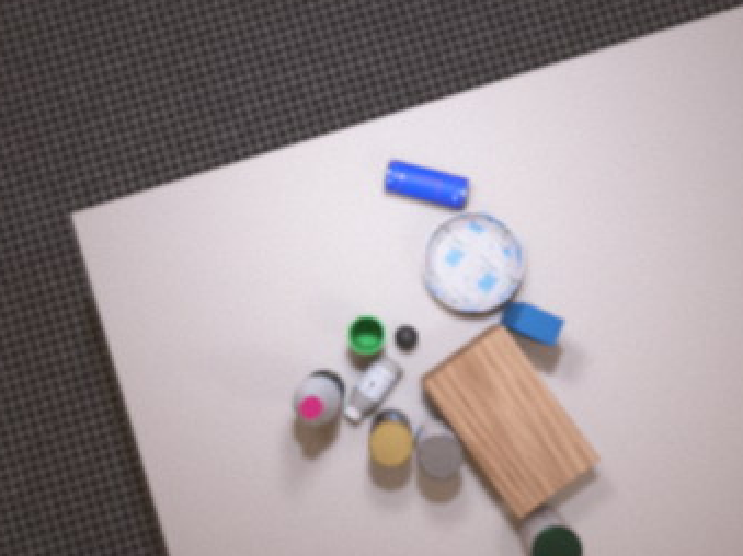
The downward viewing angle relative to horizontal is 87°.
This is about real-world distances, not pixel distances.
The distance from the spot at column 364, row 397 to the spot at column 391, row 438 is 3.9 inches.
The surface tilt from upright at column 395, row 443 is 90°.
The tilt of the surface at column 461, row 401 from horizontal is 0°.
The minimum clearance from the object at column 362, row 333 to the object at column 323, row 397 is 2.2 inches.
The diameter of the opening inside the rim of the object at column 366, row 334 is 2.0 inches.
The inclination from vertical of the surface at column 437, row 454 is 90°.
